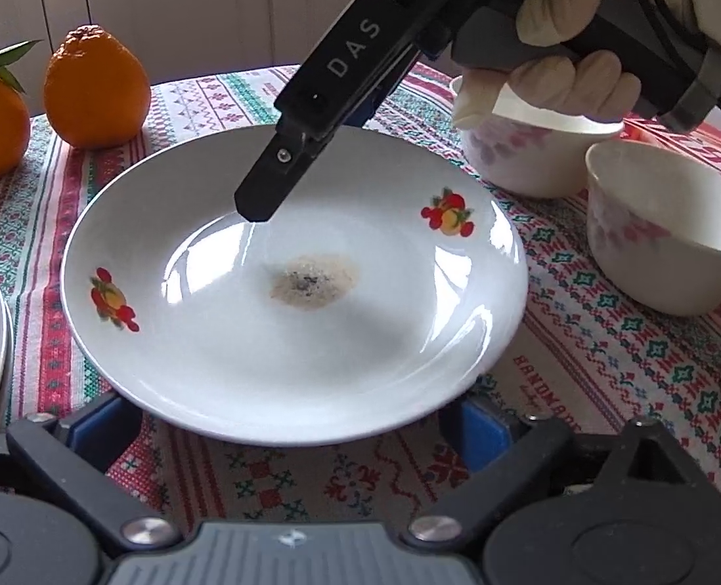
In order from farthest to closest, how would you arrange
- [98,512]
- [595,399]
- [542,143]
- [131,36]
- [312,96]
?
[131,36]
[542,143]
[595,399]
[312,96]
[98,512]

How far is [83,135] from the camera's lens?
29.4 cm

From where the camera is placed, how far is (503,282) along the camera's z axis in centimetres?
16.1

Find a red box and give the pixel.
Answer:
[718, 159]

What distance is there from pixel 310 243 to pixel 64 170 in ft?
0.705

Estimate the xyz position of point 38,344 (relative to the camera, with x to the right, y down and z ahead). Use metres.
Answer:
(-0.136, 0.024, 0.175)

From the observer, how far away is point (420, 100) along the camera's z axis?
1.303 ft

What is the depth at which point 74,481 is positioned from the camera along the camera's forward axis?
6.6 centimetres

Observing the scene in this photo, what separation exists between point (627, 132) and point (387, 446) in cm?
41.9

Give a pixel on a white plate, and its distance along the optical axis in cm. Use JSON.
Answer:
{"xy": [297, 329], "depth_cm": 18.1}

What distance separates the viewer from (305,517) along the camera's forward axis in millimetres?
137

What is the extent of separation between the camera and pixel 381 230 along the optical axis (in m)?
0.208

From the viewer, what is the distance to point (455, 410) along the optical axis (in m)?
0.129

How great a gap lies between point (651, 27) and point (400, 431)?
7.17 inches

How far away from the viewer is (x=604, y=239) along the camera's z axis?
0.682 feet

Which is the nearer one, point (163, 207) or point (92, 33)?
point (163, 207)

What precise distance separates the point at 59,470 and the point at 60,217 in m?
0.232

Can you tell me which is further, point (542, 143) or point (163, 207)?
point (542, 143)

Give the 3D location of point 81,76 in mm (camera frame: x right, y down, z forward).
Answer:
(-186, -147, 269)
